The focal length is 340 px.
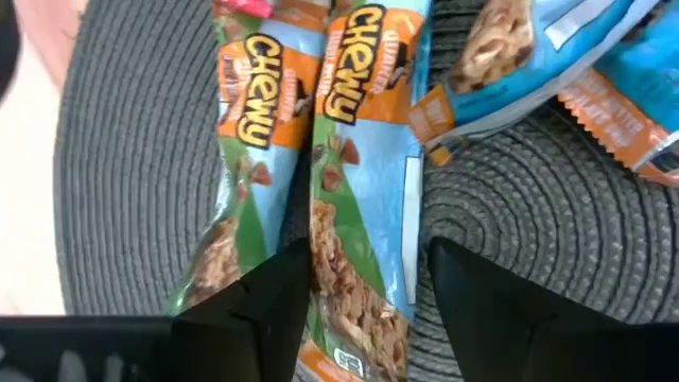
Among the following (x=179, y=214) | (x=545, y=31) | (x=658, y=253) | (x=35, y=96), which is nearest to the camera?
(x=545, y=31)

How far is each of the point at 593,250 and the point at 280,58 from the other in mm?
107

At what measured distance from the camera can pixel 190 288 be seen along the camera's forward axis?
0.375 feet

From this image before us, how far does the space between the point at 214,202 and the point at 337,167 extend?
6.8 centimetres

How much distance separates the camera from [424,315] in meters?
0.114

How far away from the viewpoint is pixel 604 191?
96mm

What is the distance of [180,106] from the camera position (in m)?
0.143

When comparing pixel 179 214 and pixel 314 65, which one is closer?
pixel 314 65

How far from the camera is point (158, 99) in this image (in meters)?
0.148

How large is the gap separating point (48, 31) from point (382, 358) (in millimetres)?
214

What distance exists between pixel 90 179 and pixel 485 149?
0.175m

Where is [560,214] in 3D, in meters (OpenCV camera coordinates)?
(0.064, 0.006, 0.100)

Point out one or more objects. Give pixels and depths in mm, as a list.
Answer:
- green-tan-orange bar (361,213): 95 mm

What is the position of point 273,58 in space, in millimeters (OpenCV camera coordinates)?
(-21, -41, 103)

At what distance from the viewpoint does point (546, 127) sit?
10.0 cm

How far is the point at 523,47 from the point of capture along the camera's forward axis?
71 millimetres

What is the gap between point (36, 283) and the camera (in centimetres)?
18.1

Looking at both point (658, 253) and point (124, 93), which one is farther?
point (124, 93)
